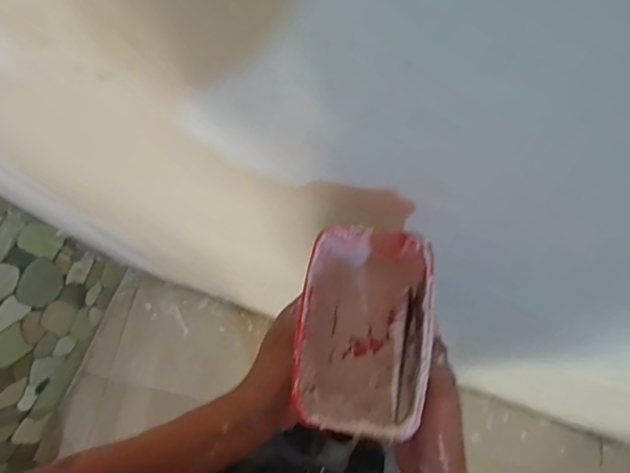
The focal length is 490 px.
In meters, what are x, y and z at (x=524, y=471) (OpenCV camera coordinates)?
(0.734, 0.822, 1.703)

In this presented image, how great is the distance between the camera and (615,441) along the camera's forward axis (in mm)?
1569

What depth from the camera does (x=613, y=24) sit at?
0.638m

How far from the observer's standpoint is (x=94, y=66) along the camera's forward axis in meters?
0.417

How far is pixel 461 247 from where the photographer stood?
82.1 centimetres

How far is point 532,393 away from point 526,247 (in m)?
1.139

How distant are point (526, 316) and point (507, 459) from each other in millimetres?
1188

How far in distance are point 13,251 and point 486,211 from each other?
4.331 ft

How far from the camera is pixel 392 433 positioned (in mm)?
349

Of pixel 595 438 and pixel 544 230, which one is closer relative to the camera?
pixel 544 230

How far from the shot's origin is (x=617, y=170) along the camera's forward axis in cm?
67.5

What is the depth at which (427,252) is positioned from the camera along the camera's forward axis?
381 mm

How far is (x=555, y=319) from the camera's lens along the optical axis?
75.0 cm

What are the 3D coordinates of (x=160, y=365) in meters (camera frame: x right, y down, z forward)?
(-0.592, 0.493, 1.862)

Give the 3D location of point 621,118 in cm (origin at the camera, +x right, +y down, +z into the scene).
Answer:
(42.1, -16.2, 66.7)

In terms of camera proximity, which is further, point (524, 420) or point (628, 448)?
point (524, 420)

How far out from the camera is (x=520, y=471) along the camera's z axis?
1.706 m

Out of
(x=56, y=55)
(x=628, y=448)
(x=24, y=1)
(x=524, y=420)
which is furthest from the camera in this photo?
(x=524, y=420)

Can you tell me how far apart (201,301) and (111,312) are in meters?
0.375

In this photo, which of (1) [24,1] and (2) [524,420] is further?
(2) [524,420]

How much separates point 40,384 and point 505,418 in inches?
64.55

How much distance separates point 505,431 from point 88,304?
1594mm

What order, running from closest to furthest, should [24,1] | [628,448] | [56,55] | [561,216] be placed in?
[24,1] → [56,55] → [561,216] → [628,448]
